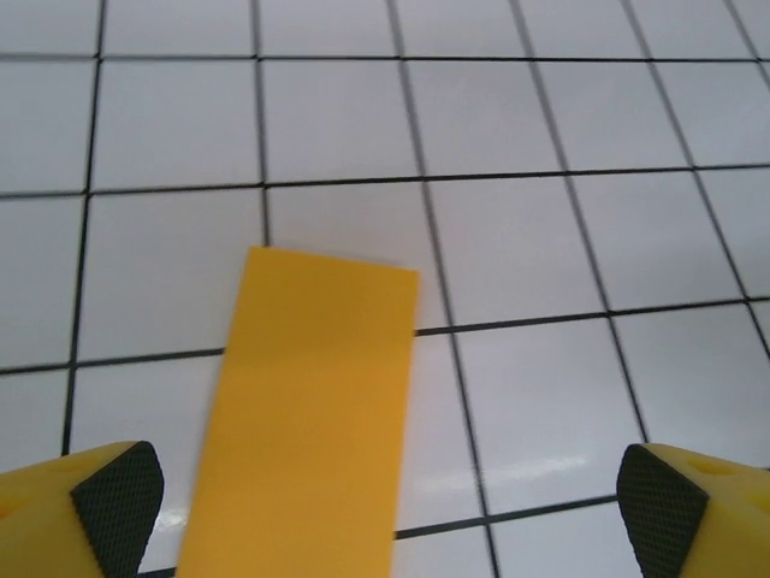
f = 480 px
Operator: Checking alignment with the thin orange-yellow paper sheet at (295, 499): does the arm go left or right?
Robot: left
Operator: Is the thin orange-yellow paper sheet beyond where the jaws end up after a 7 inches advance along their pointing direction? (Y/N)
Robot: N
Operator: wrist view, how much up or down to line the jaws with the thin orange-yellow paper sheet? A rough figure will do. Don't use digits.
Robot: five inches down
